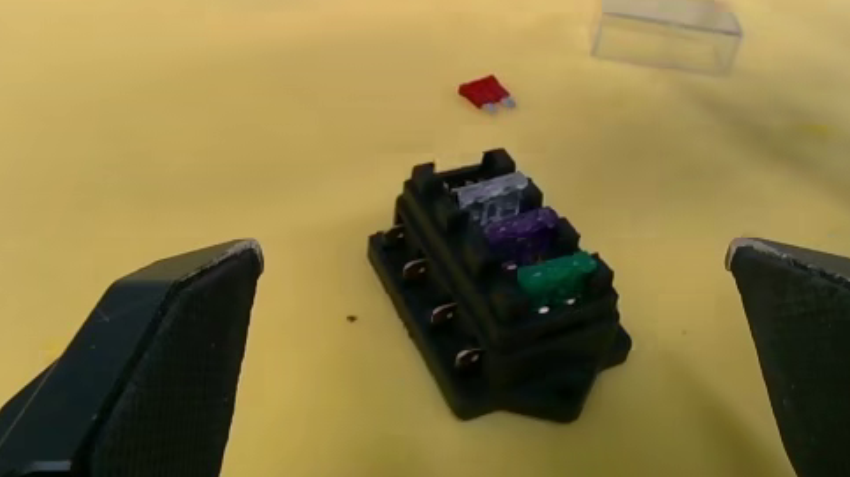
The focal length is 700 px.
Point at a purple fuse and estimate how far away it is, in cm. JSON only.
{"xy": [521, 240], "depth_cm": 17.5}
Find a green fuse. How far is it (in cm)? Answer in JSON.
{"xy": [556, 280], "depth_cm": 16.4}
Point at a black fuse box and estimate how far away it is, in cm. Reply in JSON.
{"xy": [509, 314], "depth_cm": 16.1}
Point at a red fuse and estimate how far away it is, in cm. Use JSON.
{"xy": [486, 94], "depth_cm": 28.2}
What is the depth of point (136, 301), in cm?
7.2
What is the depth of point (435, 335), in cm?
18.0
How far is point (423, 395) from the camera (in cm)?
17.4
